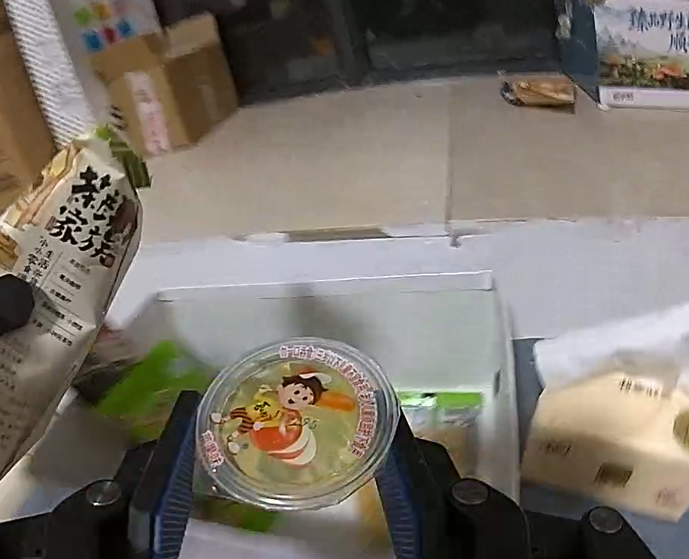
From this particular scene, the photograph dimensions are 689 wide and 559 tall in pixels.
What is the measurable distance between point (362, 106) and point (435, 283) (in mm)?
479

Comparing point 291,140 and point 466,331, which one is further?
point 291,140

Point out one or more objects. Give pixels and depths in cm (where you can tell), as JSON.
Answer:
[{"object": "white box", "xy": [330, 290], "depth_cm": 35.3}, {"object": "tissue pack", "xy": [634, 427], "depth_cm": 23.3}, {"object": "round clear jelly cup", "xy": [299, 424]}, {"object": "printed carton", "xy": [672, 55]}]

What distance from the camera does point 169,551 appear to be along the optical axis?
0.073 m

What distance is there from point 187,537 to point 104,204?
0.532 feet

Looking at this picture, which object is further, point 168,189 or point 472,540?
point 168,189

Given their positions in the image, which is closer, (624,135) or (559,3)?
(624,135)

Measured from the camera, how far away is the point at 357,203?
1.413 ft

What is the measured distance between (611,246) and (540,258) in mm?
63

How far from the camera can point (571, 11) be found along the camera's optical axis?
55.4cm

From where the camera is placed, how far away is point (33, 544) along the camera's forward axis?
61 mm

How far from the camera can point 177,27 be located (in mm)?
812

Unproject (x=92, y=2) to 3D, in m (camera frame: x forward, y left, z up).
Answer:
(0.646, 0.437, 0.510)

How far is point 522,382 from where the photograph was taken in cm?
36.9

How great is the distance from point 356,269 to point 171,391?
18.6 cm

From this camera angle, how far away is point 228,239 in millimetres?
425

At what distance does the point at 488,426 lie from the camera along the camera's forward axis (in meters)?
0.334

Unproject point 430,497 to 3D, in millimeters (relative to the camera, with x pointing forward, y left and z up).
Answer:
(84, -18, -42)
